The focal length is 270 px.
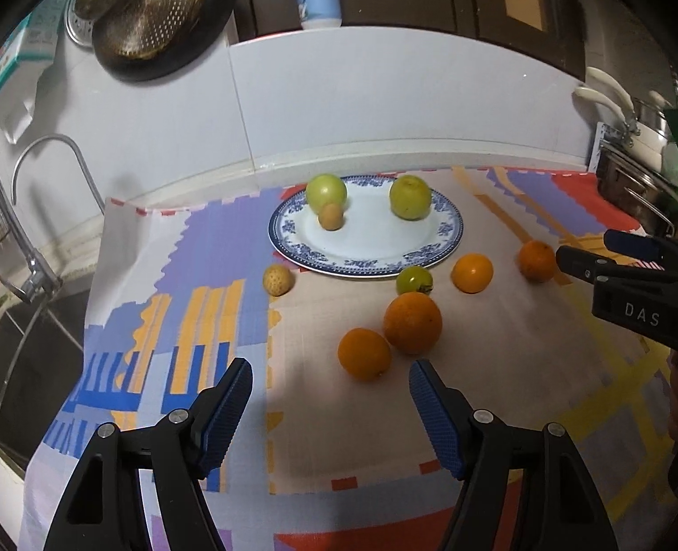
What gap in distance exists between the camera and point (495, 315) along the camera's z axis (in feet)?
0.641

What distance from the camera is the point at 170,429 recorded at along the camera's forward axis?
0.059 m

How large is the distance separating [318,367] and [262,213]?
0.243m

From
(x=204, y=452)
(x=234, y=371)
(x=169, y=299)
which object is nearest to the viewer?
(x=204, y=452)

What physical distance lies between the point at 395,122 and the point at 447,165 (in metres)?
0.112

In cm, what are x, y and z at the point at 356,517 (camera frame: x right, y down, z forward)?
(1.1, 12.9, 10.3)

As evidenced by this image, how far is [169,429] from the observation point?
0.059 metres

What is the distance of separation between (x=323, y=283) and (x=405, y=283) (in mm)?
74

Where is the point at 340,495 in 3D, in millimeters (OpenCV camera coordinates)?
(2, 120, 114)

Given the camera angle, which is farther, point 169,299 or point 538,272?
point 169,299

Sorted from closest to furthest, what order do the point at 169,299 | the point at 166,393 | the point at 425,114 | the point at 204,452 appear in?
the point at 204,452 → the point at 166,393 → the point at 169,299 → the point at 425,114

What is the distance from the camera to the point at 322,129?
0.359m

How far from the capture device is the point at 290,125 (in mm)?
349

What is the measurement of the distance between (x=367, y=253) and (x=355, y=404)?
15.0cm

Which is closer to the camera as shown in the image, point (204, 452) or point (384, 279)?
point (204, 452)

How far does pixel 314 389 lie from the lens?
6.58 inches

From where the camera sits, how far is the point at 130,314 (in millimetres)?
236

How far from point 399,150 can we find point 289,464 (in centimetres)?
41.6

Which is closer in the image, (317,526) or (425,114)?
(317,526)

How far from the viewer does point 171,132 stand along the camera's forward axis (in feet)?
1.030

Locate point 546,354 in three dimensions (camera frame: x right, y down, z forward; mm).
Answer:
(162, 58, 161)

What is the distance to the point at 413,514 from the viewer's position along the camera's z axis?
10.0cm

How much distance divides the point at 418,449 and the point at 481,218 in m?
0.282
